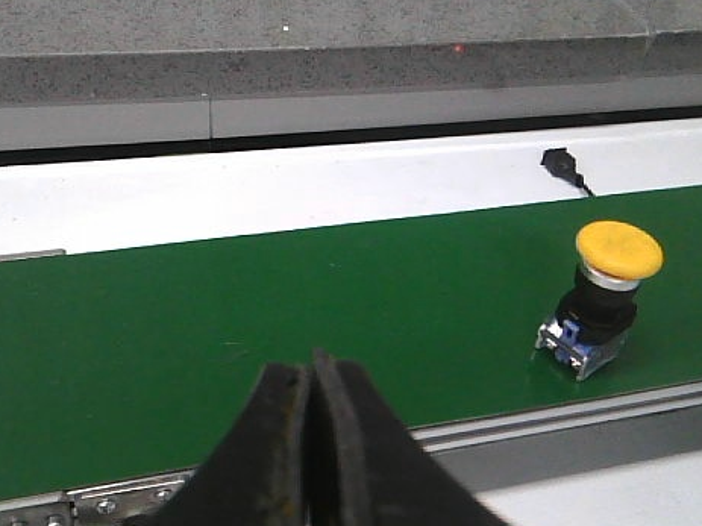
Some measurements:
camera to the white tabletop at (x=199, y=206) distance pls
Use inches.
approx. 22.0 in
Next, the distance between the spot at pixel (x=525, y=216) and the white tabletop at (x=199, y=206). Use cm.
approx. 24.0 cm
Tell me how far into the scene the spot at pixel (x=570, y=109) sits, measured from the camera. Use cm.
approx. 69.3 cm
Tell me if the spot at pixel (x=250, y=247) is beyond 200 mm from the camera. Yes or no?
yes
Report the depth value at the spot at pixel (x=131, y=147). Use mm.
approx. 596 mm
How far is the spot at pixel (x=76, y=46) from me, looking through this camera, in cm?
approx. 52.8 cm
